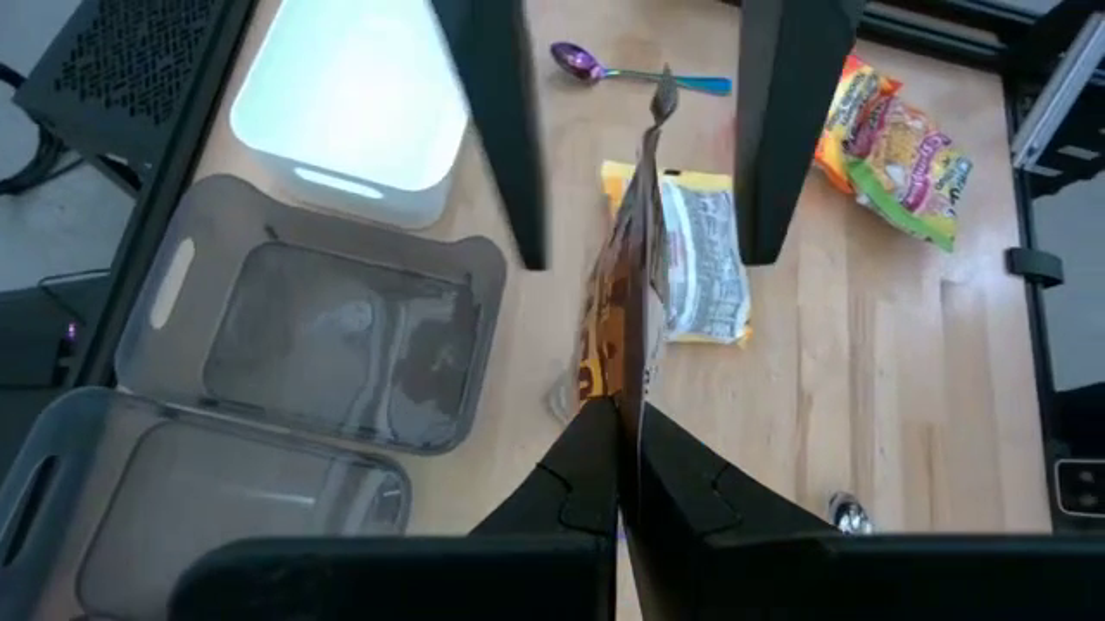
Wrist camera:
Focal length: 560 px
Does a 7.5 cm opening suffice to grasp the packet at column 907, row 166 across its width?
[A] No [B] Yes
A
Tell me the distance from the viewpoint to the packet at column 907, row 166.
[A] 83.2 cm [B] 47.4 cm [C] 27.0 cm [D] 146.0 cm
B
